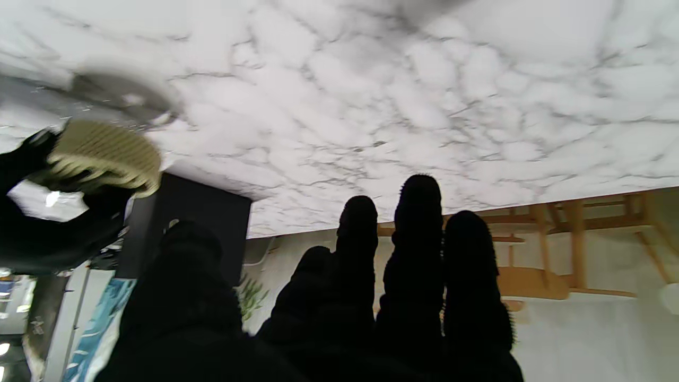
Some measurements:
Query: Find the real distance, not the image one, between point [322, 178] and the held belt at [104, 156]. Answer in metres. Just the number.
Result: 0.235
Query: If you measured from the camera, would point [628, 318] or the held belt at [104, 156] be closer?
Result: held belt at [104, 156]
Query: At what distance from the camera does point [477, 40] appear? Answer in metres. Just the number.
Result: 0.167
Query: From the camera's point of view, is point [103, 111] or point [540, 302] farther away?
Result: point [540, 302]
Query: What distance is point [322, 178] from the camera at? Answer in metres. Just the number.
Result: 0.388
Query: So how far away from us is point [669, 155] in this picture? Answer in metres. Just the number.
Result: 0.271
